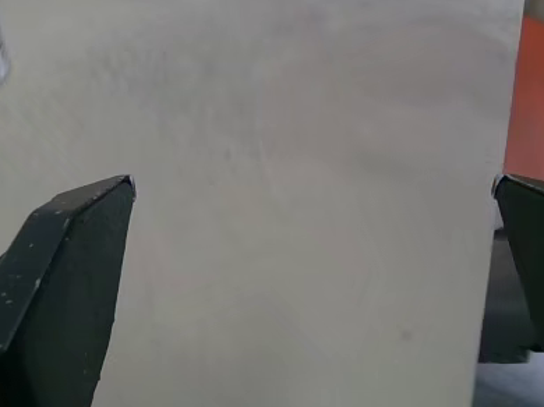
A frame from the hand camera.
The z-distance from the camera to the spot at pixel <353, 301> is 230 mm.
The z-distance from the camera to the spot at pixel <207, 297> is 218 mm.
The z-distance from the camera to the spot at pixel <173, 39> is 321 mm.
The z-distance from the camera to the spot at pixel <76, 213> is 78 mm.
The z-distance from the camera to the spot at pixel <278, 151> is 278 mm.
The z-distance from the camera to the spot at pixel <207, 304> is 216 mm.
